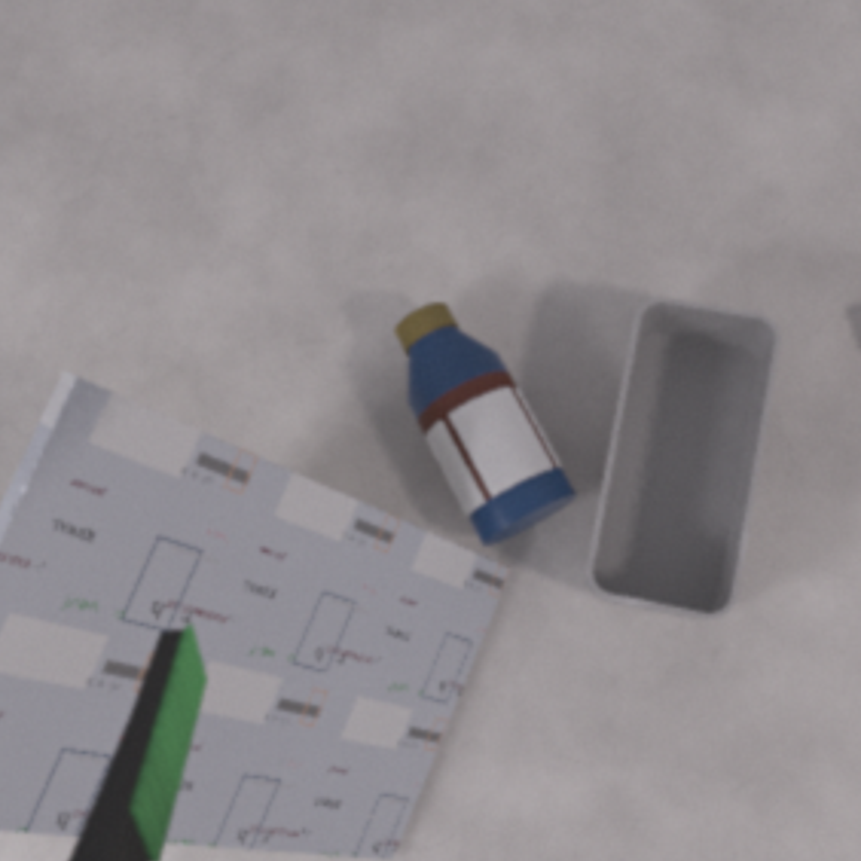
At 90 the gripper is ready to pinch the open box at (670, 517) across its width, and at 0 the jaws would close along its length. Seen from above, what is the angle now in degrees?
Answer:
About 77 degrees
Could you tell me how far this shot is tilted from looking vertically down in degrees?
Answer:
About 15 degrees
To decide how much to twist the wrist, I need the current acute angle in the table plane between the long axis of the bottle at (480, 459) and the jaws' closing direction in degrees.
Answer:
About 64 degrees
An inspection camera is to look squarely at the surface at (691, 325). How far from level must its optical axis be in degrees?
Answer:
About 2 degrees
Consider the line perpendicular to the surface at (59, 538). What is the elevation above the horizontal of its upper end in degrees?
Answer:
About 35 degrees
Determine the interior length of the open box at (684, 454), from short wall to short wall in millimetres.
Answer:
About 135 mm
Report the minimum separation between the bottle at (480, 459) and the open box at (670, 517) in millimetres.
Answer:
About 11 mm
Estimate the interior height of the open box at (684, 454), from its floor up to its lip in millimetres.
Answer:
About 47 mm
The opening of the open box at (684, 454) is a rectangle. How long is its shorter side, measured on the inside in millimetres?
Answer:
About 61 mm
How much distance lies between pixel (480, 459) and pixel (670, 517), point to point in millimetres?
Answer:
About 103 mm
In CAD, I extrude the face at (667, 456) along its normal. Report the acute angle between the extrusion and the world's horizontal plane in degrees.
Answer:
About 90 degrees
